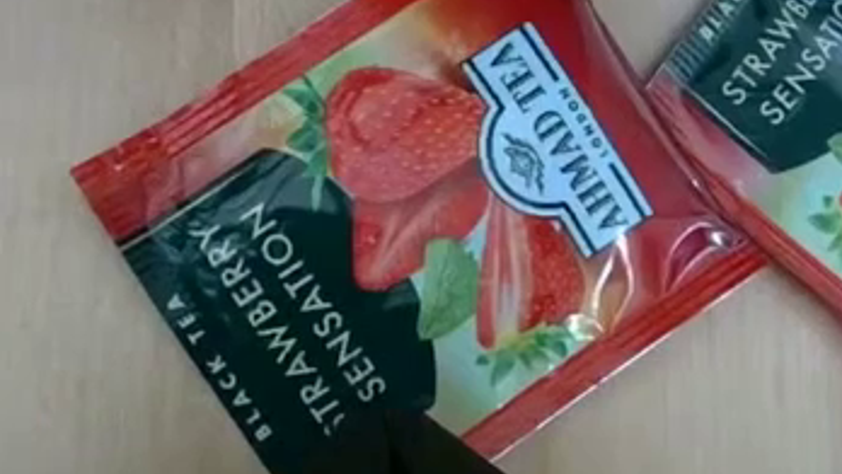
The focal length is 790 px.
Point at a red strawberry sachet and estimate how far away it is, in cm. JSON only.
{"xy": [412, 226], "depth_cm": 10.8}
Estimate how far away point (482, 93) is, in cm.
11.2
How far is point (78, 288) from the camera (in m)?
0.10
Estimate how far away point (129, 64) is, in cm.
10.6
